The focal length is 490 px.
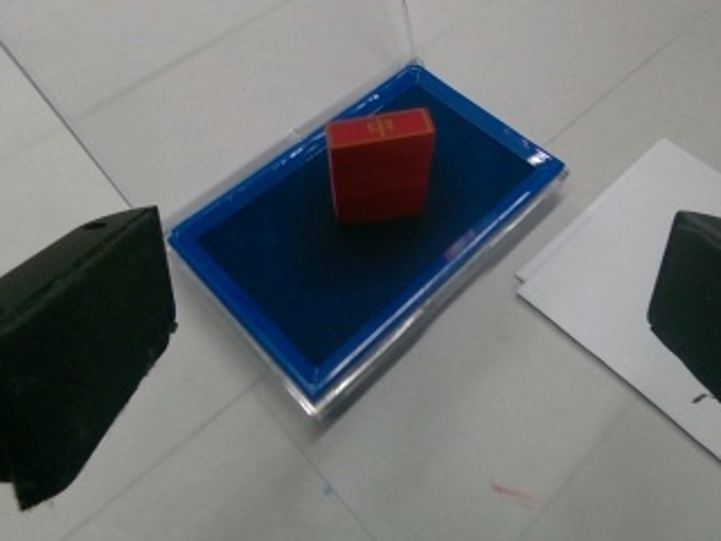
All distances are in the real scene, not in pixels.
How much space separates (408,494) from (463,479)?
0.018m

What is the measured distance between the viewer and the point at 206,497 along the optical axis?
0.152 metres

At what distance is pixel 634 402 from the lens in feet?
0.527

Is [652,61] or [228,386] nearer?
[228,386]

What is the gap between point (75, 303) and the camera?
66mm

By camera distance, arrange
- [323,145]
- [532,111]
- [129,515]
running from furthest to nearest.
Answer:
[532,111] > [323,145] > [129,515]

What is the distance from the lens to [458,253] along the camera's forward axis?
174 millimetres

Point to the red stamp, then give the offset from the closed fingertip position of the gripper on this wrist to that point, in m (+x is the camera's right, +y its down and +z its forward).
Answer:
(381, 165), offset (-0.002, -0.028, 0.047)

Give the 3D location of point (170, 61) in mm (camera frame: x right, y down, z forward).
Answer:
(-94, -103, 243)

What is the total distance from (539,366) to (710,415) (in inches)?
2.24

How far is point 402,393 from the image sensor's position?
0.542 feet

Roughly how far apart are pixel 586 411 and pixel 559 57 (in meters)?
0.177

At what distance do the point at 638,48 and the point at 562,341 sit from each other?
0.567ft

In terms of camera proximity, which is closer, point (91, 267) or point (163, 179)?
point (91, 267)

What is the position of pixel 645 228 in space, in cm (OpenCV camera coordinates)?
(11.5, -1.7, 19.2)

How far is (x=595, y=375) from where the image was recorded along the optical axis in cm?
16.6

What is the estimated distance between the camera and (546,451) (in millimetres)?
154

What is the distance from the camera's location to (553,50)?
245 millimetres
